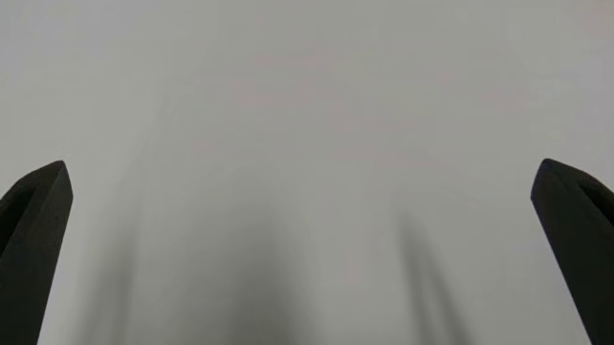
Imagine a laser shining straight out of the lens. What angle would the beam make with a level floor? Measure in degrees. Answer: 46
